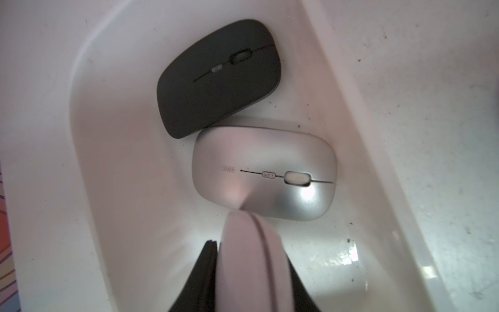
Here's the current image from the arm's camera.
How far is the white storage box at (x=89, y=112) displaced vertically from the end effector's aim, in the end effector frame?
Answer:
0.056 meters up.
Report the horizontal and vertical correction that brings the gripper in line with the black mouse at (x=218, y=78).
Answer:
0.023 meters to the left, then 0.076 meters up.
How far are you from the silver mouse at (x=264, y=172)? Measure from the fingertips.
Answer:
Around 0.044 meters.
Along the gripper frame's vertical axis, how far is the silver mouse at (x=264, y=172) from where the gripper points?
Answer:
0.025 meters up.
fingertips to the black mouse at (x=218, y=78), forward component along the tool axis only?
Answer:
Around 0.074 meters.
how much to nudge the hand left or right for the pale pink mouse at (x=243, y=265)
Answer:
0.003 meters to the left.
